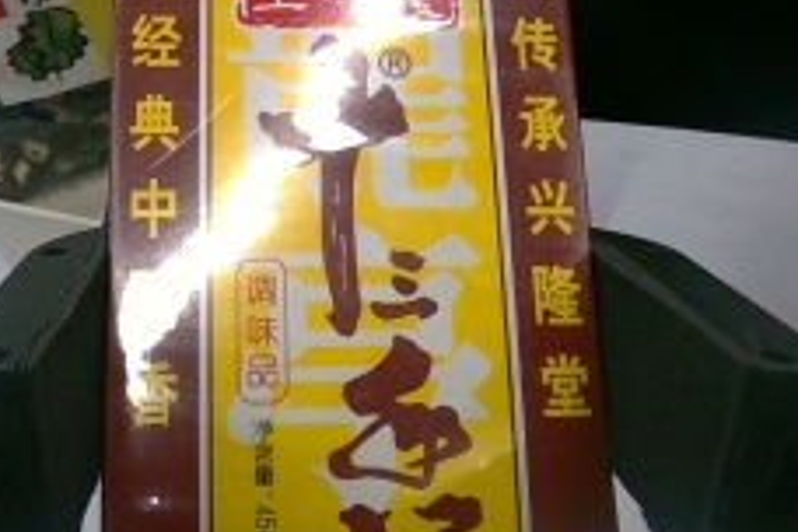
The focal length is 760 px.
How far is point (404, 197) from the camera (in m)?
0.086
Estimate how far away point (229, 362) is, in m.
0.082
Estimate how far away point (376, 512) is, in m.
0.080
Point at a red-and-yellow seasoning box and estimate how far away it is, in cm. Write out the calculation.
Position in the image: (355, 414)
Endpoints: (113, 234), (586, 234)
Size in the image = 586 - 113 = 473 px
True size: about 5.3 cm
Depth = focal length * true size / size in the image = 760 * 5.3 / 473 = 8.5 cm
